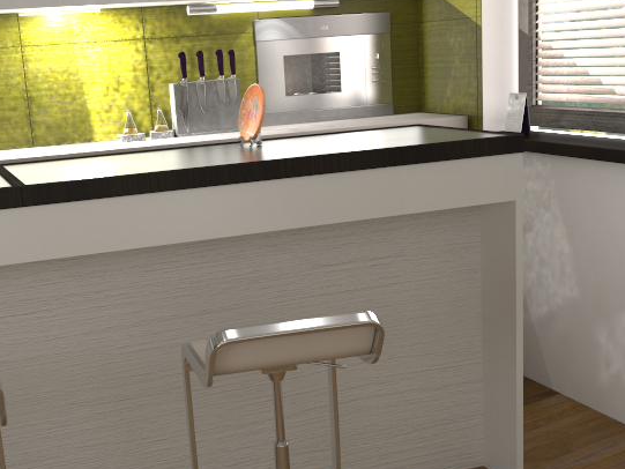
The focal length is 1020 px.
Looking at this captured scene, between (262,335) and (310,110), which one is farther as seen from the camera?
(310,110)

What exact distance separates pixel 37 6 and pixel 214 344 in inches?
88.7

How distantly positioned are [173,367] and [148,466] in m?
0.31

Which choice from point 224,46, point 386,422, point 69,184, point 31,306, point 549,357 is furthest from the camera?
point 224,46

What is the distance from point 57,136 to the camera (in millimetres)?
4364

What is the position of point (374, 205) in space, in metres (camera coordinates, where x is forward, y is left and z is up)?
(2.95, -0.18, 0.08)

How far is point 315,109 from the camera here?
4775mm

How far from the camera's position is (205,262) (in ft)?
9.83

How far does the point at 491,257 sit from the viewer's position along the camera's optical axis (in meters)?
3.29

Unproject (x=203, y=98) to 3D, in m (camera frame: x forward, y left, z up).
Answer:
(4.43, 0.47, 0.58)

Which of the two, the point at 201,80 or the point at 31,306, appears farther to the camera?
the point at 201,80

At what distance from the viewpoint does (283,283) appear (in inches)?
122

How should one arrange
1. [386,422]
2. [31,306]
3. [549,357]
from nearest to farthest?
[31,306]
[386,422]
[549,357]

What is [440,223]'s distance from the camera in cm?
328

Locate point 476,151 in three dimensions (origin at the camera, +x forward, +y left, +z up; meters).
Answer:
(3.04, -0.48, 0.24)

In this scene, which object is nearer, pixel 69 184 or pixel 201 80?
pixel 69 184

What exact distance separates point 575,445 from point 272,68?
2136mm

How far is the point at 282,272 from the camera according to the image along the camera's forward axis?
3.09m

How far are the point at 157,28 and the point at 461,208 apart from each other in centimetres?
182

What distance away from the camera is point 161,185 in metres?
2.70

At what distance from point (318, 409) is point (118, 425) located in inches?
25.1

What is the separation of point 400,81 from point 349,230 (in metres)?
1.93

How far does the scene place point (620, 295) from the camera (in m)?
3.74
